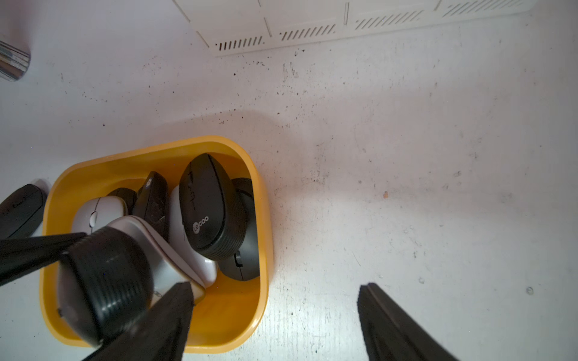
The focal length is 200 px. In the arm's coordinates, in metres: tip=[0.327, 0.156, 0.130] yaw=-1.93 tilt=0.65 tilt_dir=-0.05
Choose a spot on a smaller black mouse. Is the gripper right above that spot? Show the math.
Smaller black mouse: at (239, 267)
Going straight down, the gripper lands at: (307, 250)
Offset right in the image ~ -0.065 m
Offset up in the image ~ -0.015 m
Image right, in the arm's axes = (cos(yaw), sin(yaw)) = (cos(-1.93), sin(-1.93)) = (-0.352, -0.936)
Image up, in the arm's axes = (-sin(yaw), cos(yaw)) = (0.936, -0.352)
Move = offset right * image right + offset up * image up = -0.065 * (-0.352, -0.936) + (-0.015) * (0.936, -0.352) = (0.009, 0.066) m
Target = tip + move = (0.327, 0.156) + (0.009, 0.066) = (0.336, 0.222) m
Distance to move = sqrt(0.009**2 + 0.066**2) = 0.067 m
Lined up (within 0.02 m)? 0.067 >= 0.02, so no
